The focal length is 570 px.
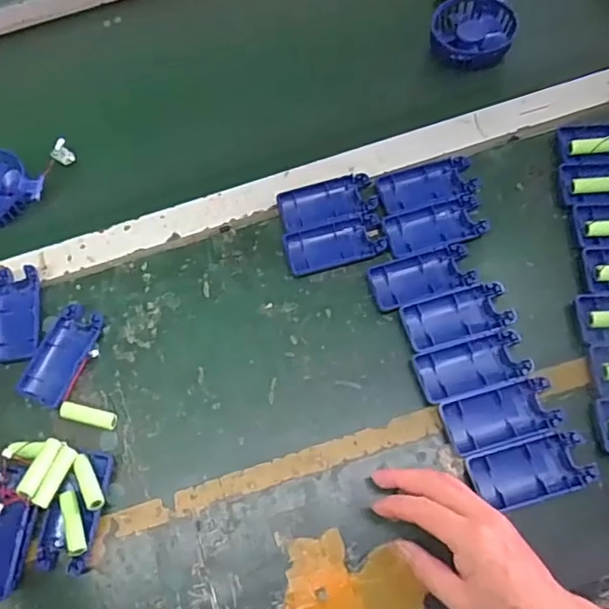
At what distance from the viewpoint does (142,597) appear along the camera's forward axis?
45.4 centimetres

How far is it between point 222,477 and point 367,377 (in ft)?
0.501

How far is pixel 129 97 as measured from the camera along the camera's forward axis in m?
0.689

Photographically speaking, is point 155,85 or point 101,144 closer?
point 101,144

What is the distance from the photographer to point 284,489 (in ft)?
1.583

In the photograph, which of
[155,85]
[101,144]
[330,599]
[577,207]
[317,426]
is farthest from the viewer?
[155,85]

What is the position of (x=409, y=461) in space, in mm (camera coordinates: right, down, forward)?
(84, 129, 488)

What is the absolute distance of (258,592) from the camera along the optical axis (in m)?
0.457

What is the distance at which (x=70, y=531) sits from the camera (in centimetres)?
45.3

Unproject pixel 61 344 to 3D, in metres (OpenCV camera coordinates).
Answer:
(-0.230, 0.037, 0.522)

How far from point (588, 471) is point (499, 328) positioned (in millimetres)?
128

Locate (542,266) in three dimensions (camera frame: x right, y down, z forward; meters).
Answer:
(0.229, -0.038, 0.580)

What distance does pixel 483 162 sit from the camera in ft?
1.937

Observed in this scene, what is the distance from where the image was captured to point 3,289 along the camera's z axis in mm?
537

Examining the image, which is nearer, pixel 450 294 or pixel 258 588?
pixel 258 588

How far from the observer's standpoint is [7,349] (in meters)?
0.519

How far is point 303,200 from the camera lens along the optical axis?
569mm

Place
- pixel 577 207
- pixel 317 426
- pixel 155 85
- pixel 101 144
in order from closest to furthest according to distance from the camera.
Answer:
pixel 317 426
pixel 577 207
pixel 101 144
pixel 155 85

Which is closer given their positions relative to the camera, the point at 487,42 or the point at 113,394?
the point at 113,394

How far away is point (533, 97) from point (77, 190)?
49.7cm

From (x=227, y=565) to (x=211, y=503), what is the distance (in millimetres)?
49

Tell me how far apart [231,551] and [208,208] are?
0.320 metres

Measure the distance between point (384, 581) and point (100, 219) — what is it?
445 mm
